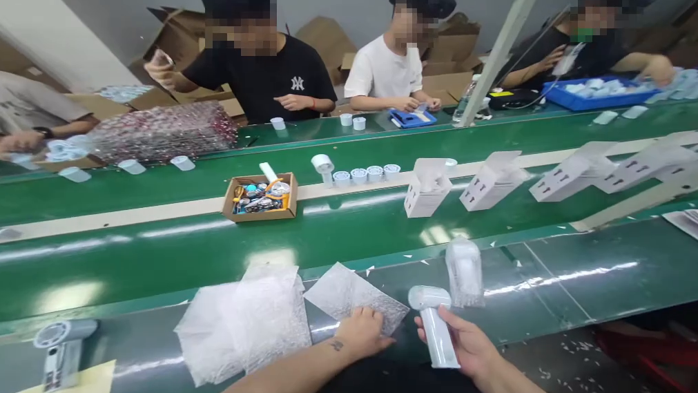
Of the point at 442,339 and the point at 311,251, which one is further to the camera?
the point at 311,251

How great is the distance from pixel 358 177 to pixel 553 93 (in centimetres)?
117.7

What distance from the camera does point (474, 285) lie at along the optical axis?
459 millimetres

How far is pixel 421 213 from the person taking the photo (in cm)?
62.5

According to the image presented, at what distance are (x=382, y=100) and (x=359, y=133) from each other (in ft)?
0.744

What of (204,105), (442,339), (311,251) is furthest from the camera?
(204,105)

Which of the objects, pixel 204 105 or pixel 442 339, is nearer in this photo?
pixel 442 339

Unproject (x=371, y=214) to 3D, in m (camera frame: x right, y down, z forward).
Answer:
(0.075, 0.081, 0.723)

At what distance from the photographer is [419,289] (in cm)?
39.3

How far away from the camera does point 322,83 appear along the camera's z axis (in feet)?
3.829

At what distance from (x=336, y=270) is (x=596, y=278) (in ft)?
2.103

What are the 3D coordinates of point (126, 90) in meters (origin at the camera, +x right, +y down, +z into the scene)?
(-1.818, -1.148, 1.990)

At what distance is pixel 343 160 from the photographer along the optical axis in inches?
50.65

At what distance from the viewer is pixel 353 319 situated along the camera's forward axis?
0.409m

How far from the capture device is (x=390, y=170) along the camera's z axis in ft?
2.560

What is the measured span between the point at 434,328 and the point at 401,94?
54.25 inches

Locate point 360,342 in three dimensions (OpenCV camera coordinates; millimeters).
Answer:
(20, 344, 363)

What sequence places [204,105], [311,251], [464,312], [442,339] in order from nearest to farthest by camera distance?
[442,339]
[464,312]
[311,251]
[204,105]

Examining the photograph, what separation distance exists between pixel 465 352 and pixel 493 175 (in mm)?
496

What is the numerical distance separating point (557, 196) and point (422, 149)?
2.343 ft

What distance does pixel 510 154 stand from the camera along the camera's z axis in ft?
1.694

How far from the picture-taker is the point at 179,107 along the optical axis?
3.344ft

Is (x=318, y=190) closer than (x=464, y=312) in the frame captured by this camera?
No
